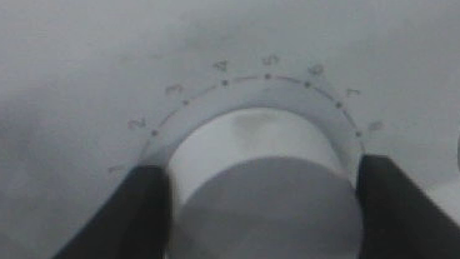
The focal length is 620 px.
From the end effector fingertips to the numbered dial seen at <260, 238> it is 1.2 cm.
